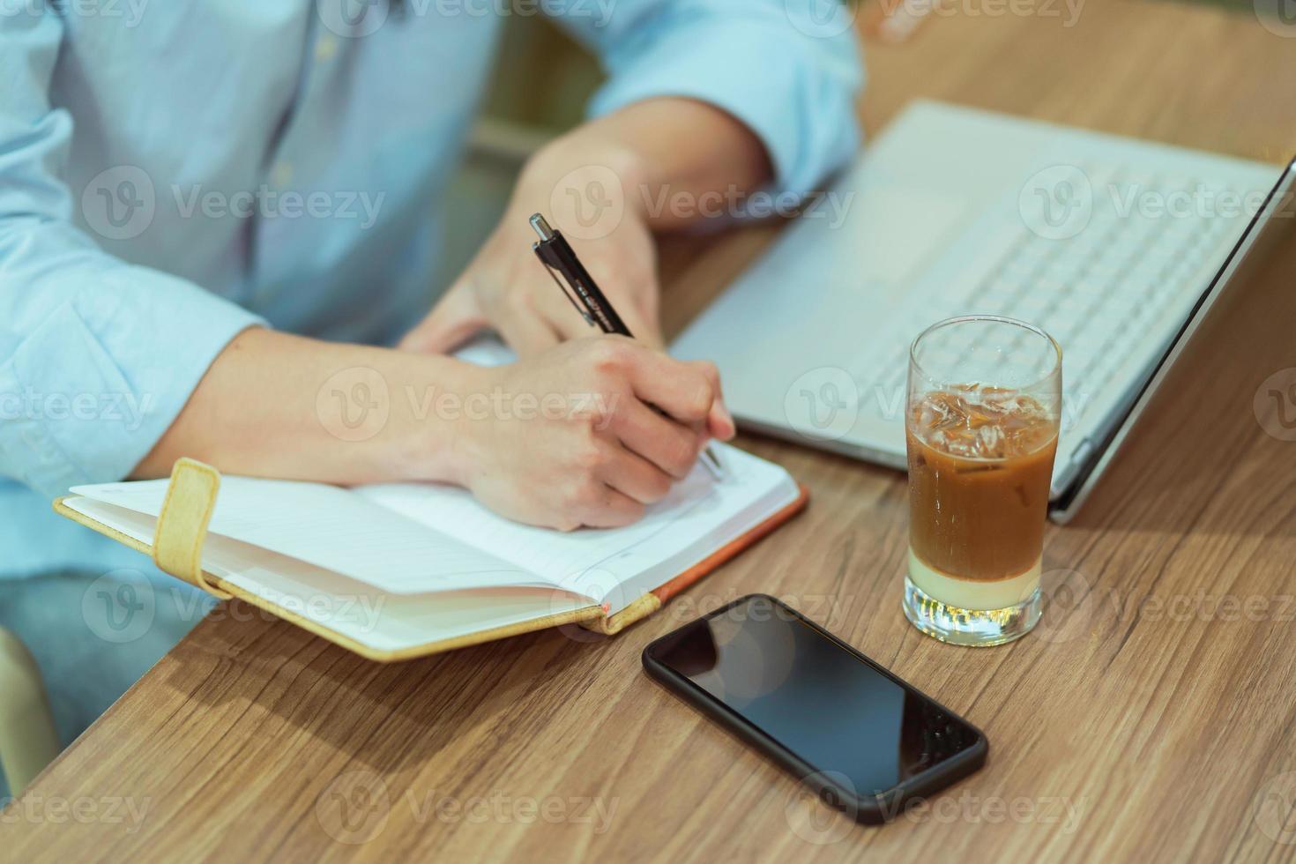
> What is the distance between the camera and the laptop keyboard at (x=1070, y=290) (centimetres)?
97.8 centimetres
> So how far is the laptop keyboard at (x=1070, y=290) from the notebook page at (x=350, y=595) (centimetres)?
41.9 centimetres
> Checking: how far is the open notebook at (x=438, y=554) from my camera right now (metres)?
0.793 metres
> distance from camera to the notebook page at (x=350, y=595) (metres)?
0.755 metres
